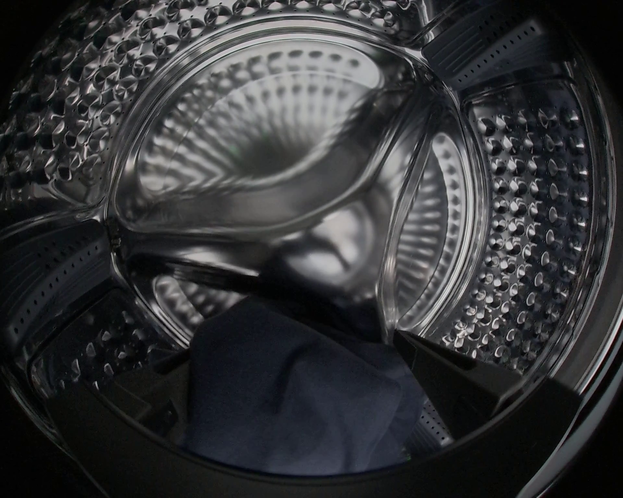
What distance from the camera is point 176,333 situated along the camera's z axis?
0.176 meters
